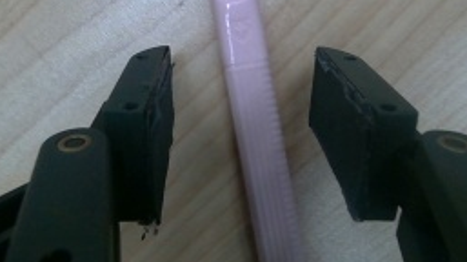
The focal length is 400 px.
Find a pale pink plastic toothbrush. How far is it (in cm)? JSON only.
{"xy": [235, 6], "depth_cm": 11.1}
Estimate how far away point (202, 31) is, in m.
0.113
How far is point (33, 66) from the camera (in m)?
0.114
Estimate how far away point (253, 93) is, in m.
0.113
